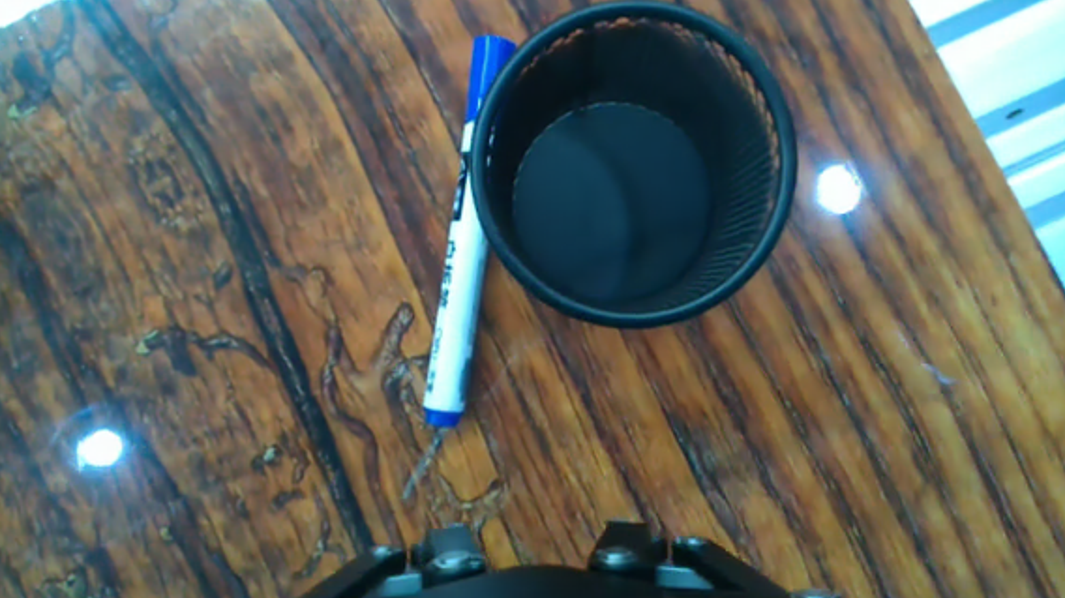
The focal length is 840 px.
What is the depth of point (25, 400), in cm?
33.0
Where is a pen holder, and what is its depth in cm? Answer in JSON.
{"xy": [634, 143], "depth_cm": 32.5}
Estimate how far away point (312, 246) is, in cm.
32.9
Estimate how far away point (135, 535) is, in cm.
33.0
